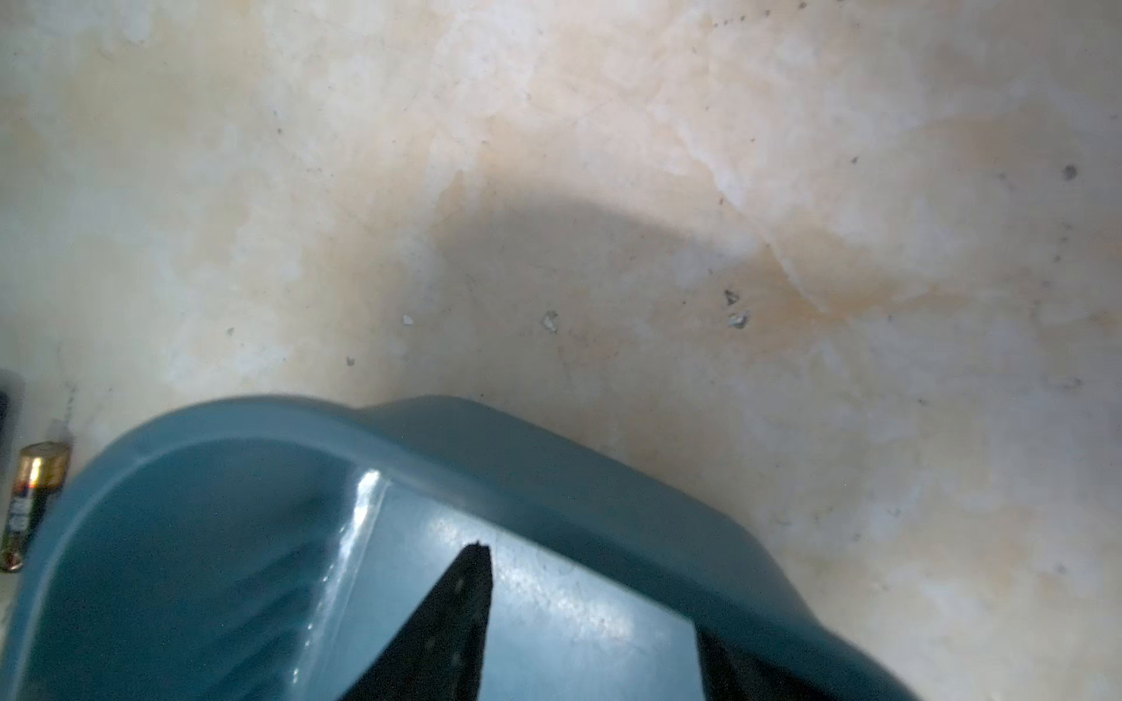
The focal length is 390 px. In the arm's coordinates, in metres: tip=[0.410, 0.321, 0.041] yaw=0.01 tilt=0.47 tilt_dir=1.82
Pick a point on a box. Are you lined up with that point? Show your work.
Box: pixel (243, 546)
Going straight down, the gripper lands at: (598, 522)
Error right in the picture ≈ -0.082 m
Error up in the picture ≈ 0.006 m, ignoring height (the point only appears below the landing spot because of the viewpoint)
Picture right, in the arm's axes = (cos(yaw), sin(yaw)) = (cos(0.01), sin(0.01)) = (1.000, 0.010)
Picture up, in the arm's axes = (-sin(yaw), cos(yaw)) = (-0.010, 1.000)
Move = error right * picture right + error up * picture up = -0.082 * (1.000, 0.010) + 0.006 * (-0.010, 1.000) = (-0.082, 0.005) m
New position = tip + move = (0.410, 0.321) + (-0.082, 0.005) = (0.328, 0.326) m
Length of the move = sqrt((-0.082)^2 + 0.005^2) = 0.082 m
Lined up (within 0.02 m)? 0.082 >= 0.02, so no
